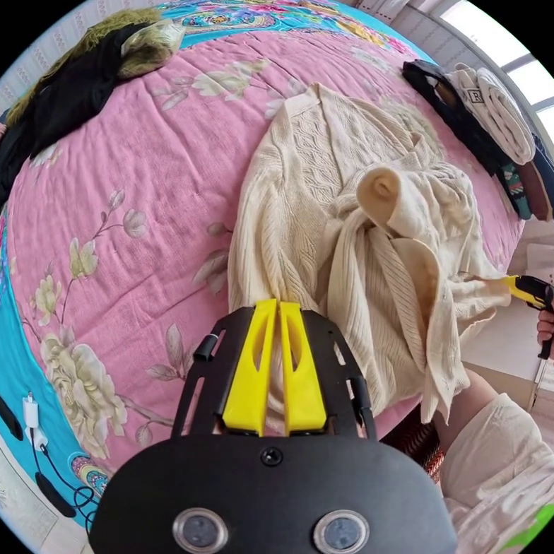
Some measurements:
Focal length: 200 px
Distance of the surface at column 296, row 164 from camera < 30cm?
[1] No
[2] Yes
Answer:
2
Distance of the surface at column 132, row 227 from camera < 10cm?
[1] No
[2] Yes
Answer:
1
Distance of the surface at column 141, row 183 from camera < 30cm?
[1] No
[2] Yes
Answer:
2
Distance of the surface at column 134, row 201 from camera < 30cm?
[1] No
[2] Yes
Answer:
2
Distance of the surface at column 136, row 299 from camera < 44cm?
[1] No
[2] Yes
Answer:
2
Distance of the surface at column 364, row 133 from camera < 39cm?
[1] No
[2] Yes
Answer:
2
